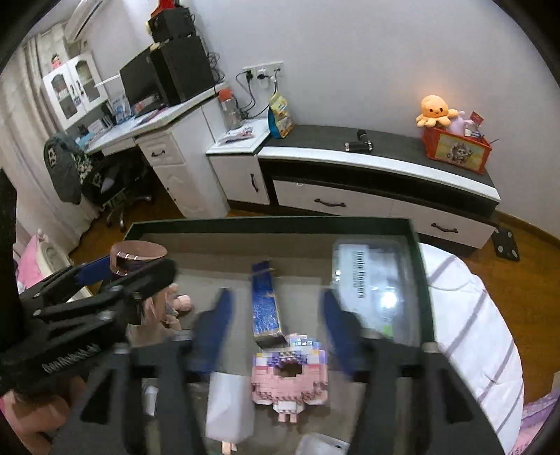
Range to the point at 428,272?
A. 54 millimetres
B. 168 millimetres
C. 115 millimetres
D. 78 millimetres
B
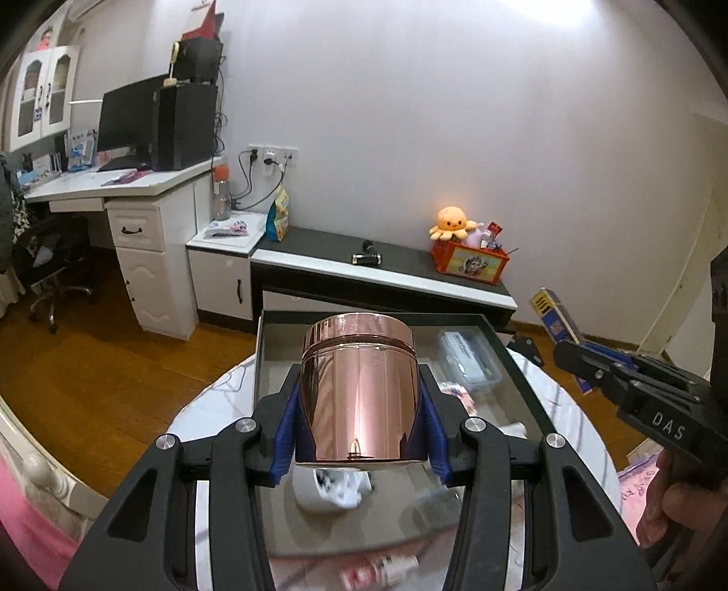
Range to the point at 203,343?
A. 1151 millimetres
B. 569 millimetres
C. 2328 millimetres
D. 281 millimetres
A
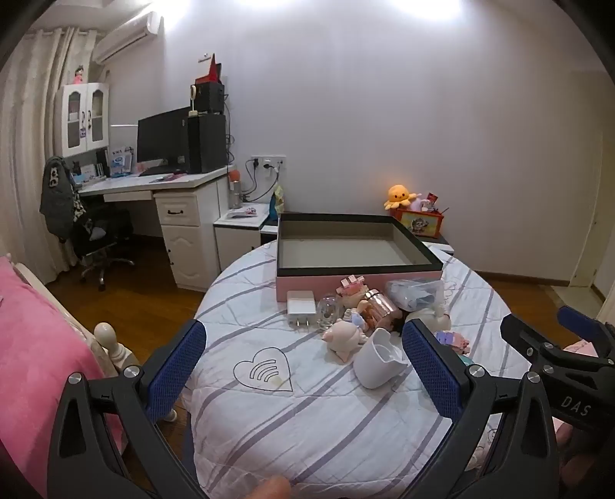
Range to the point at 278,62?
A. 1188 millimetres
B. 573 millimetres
A
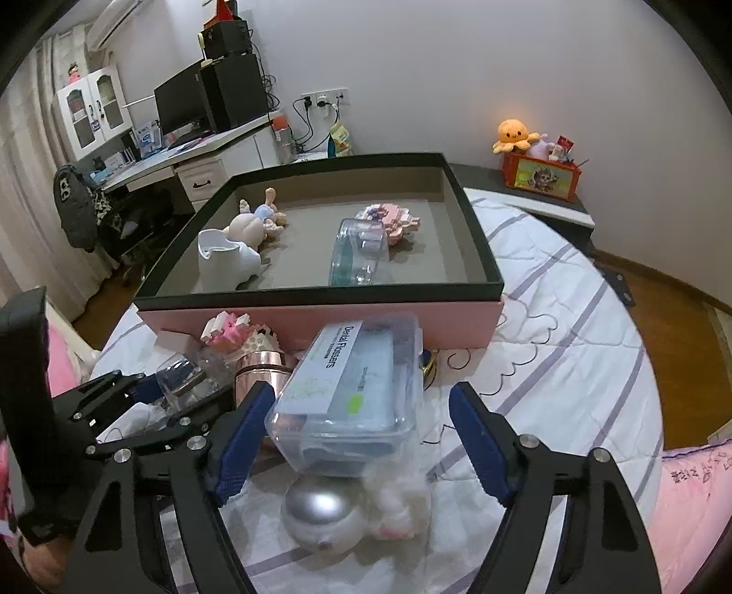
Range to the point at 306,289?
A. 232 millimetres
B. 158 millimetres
B
